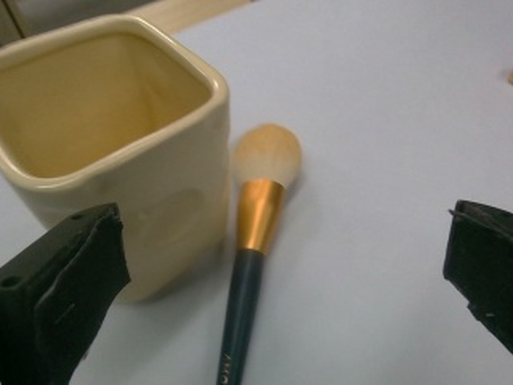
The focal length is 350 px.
- object length the cream ceramic square cup (centimeters): 12.7
- distance camera to the brush at (268,154) (centimeters): 22.2
- line length the brush at (268,154) to the cream ceramic square cup at (93,105) (centimeters): 10.4
- camera depth of the cream ceramic square cup (centimeters): 17.4
- true width of the cream ceramic square cup (centimeters): 8.2
